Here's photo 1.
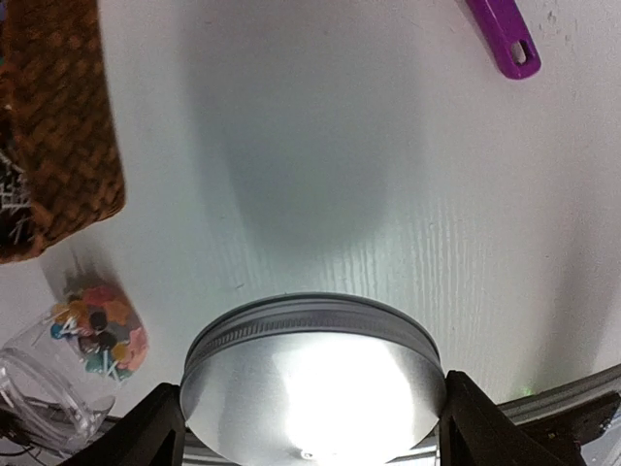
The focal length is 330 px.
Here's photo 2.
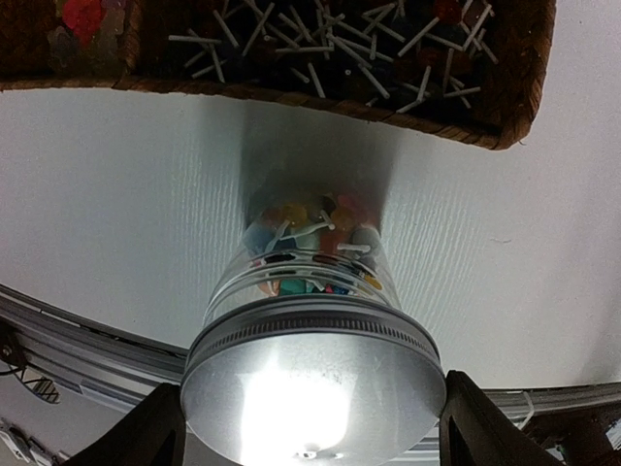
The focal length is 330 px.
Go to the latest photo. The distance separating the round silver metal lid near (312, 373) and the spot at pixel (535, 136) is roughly 19.6 cm.
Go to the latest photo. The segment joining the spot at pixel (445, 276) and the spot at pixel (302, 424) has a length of 16.4 cm.
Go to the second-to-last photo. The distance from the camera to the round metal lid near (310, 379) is 8.2 cm.
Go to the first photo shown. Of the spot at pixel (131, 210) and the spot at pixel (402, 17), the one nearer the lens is the spot at pixel (402, 17).
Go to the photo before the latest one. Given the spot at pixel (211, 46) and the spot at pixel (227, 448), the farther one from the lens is the spot at pixel (211, 46).
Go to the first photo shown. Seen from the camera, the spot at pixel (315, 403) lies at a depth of 8.5 cm.
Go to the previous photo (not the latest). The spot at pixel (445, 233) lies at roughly 19.0 cm from the camera.
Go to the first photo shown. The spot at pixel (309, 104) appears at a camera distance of 17.3 cm.
